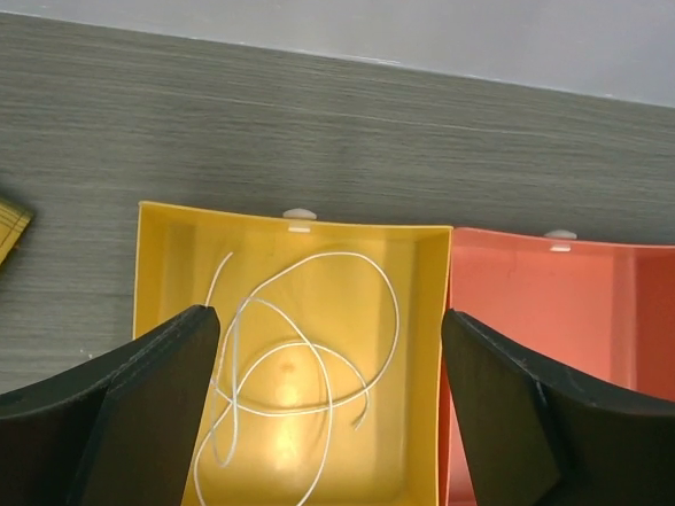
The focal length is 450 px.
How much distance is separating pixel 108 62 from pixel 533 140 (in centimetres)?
32.1

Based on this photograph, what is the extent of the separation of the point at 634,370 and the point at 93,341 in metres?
0.400

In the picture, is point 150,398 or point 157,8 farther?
point 157,8

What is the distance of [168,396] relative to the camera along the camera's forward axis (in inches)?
4.10

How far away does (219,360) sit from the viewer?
1.001 ft

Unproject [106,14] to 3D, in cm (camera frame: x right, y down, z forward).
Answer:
(-15.5, -16.0, 30.3)

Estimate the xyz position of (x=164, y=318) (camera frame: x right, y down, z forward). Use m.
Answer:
(-0.115, 0.044, 0.298)

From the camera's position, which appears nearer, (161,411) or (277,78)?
(161,411)

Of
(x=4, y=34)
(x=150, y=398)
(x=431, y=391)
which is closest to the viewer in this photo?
(x=150, y=398)

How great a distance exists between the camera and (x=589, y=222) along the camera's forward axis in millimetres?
361

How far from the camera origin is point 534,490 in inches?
3.14

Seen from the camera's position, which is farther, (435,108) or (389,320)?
(435,108)

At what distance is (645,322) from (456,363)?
29.5cm

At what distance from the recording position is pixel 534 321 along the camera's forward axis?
13.50 inches

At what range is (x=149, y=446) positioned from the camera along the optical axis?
9.4cm

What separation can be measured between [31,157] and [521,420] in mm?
336

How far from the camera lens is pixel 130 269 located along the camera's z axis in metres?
0.304

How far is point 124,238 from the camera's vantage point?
12.00 inches

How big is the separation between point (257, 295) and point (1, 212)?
0.166 meters

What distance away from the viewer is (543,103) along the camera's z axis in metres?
0.364

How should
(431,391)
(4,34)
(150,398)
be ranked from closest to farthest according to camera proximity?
(150,398)
(431,391)
(4,34)

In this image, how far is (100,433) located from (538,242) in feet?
0.911

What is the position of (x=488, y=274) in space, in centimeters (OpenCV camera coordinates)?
(11.4, 1.7, 34.0)
